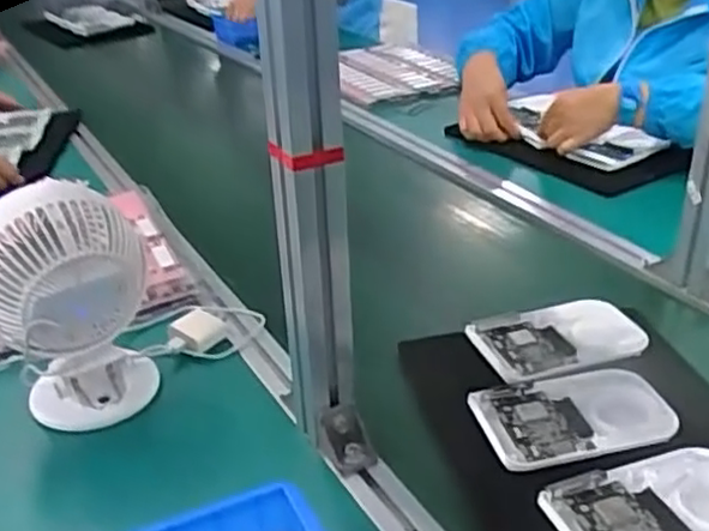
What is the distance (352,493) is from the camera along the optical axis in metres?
0.629

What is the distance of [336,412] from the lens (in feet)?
2.155

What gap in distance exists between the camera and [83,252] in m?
0.638

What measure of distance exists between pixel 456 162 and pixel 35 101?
2.455 ft

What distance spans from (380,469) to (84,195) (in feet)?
1.097

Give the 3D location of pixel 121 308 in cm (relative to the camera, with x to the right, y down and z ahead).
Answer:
(-20.9, 3.9, 72.0)

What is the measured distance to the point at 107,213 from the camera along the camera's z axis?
67.5 centimetres

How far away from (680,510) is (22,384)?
22.82 inches

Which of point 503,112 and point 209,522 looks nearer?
point 209,522

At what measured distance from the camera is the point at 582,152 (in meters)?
1.178

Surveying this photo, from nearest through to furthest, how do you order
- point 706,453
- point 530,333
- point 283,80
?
1. point 283,80
2. point 706,453
3. point 530,333

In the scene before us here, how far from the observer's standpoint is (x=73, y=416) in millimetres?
717

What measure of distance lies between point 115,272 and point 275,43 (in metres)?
0.255

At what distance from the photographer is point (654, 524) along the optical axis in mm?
565

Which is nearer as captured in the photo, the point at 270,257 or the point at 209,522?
the point at 209,522

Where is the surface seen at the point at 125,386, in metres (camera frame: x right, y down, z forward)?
(-0.209, 0.111, 0.731)

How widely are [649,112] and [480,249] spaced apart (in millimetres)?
299

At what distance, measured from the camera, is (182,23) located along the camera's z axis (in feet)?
6.396

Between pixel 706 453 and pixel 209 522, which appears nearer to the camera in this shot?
pixel 209 522

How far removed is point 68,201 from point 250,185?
0.903m

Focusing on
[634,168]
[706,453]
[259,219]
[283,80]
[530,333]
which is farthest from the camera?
[259,219]

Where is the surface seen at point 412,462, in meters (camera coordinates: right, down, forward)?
(0.048, 0.164, 0.669)

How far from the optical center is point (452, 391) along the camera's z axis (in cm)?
71.3
